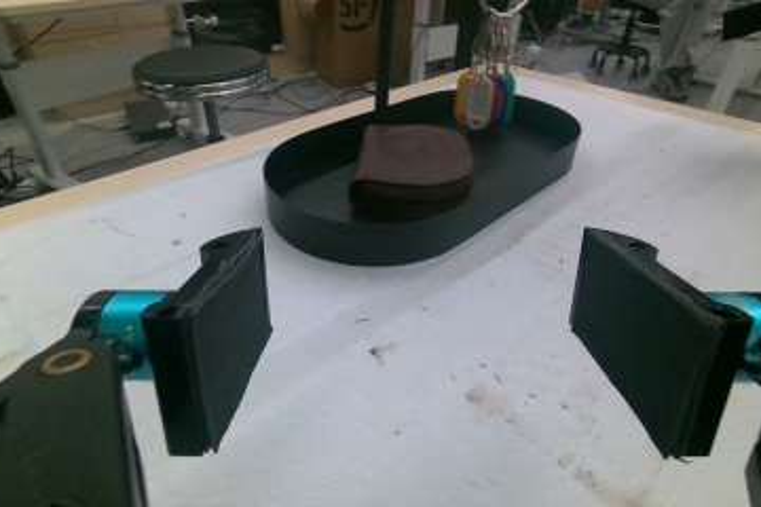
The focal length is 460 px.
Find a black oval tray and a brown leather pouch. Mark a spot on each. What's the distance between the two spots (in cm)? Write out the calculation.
Black oval tray: pixel (521, 153), depth ~ 41.5 cm
Brown leather pouch: pixel (415, 159), depth ~ 33.5 cm
Offset in the image plane ~ 10.4 cm
Depth offset = 41.5 - 33.5 = 8.0 cm
Total distance = sqrt(offset in the image plane**2 + depth offset**2) = sqrt(10.4**2 + 8.0**2) = 13.1 cm
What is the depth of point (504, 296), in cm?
26.0
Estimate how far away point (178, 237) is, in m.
0.301
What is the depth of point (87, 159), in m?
1.829
